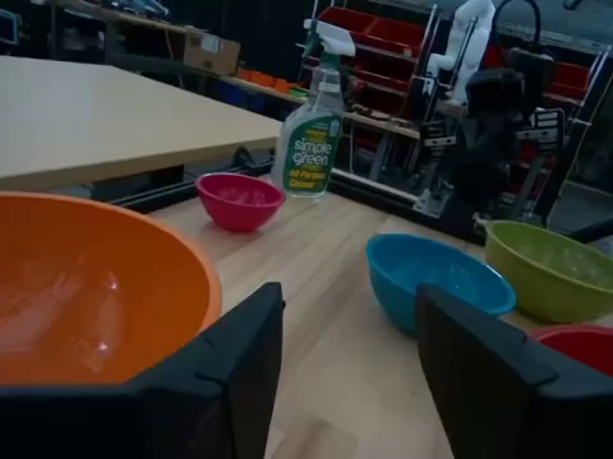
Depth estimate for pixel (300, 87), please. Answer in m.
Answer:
approx. 3.50 metres
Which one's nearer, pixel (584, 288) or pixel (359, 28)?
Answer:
pixel (584, 288)
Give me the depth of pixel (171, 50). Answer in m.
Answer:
approx. 4.11 metres
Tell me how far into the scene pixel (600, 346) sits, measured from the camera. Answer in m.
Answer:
approx. 0.27 metres
